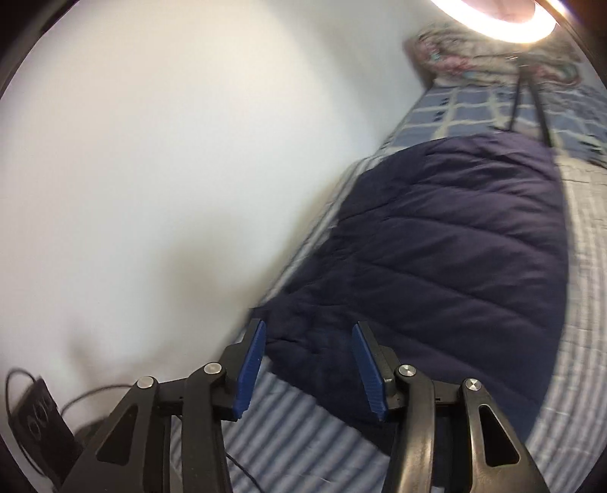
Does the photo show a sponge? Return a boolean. false
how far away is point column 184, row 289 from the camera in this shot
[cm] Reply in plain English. The depth is 33.5 cm.
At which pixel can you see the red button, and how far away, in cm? I can't find the red button in this picture.
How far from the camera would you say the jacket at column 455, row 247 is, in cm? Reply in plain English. Around 16.8 cm.
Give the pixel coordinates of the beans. I don't see the beans anywhere in the frame.
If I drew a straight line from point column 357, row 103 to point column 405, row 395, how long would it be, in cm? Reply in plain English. Straight line: 63.1 cm.
